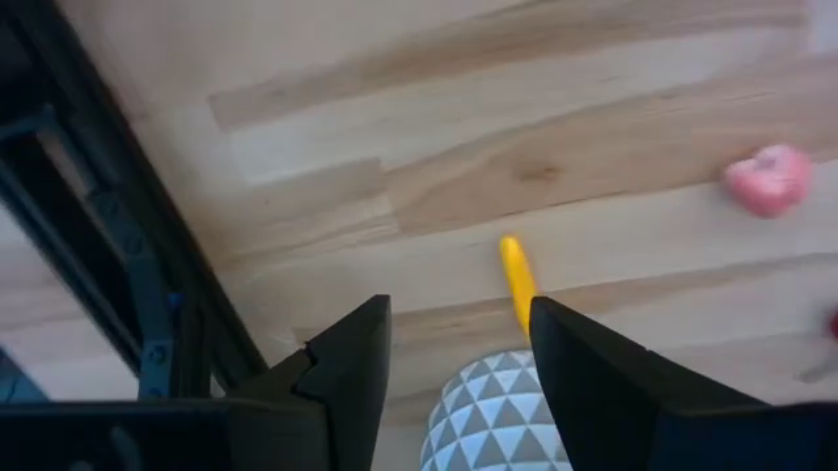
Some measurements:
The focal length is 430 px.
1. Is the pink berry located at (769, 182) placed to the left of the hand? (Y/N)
N
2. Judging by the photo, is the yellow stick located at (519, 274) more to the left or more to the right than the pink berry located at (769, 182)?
left
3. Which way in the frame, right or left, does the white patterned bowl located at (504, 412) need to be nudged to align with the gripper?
left
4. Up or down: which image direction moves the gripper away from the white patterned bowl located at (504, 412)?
up
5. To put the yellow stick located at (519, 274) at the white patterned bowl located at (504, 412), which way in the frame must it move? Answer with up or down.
down
